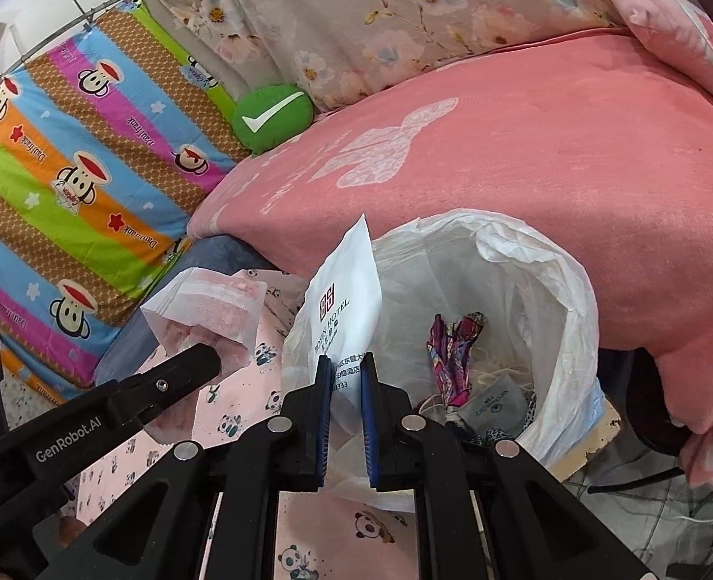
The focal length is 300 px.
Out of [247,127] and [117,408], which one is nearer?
[117,408]

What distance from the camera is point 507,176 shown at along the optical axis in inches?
9.60

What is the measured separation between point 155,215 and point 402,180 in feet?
3.347

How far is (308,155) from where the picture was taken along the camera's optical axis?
0.695 meters

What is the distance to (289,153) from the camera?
829 mm

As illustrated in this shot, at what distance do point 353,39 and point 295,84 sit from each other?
41.8 cm

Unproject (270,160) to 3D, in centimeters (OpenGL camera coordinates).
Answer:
(-27.8, 42.1, -90.4)

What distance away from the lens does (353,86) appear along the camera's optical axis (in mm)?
949

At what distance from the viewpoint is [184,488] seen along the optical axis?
51 millimetres

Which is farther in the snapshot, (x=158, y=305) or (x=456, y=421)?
(x=456, y=421)

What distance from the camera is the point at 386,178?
0.356 m

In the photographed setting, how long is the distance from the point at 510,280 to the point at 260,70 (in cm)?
130.3

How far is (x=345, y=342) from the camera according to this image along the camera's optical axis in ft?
0.381

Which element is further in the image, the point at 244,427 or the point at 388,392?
the point at 244,427

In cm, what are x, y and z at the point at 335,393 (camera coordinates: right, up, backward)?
(-0.8, -3.9, -11.2)

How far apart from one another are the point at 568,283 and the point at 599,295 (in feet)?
0.347

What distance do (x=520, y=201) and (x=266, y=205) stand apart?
476 millimetres

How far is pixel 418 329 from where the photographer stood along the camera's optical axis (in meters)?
0.380

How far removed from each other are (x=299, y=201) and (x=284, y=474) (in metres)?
0.458

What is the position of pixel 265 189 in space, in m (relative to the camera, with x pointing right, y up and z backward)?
(-0.209, 0.233, -0.661)

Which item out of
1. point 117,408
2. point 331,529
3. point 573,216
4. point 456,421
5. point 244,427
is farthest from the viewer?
point 456,421

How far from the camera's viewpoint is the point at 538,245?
0.636 ft

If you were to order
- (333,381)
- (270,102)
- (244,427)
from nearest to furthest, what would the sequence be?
(333,381) < (244,427) < (270,102)
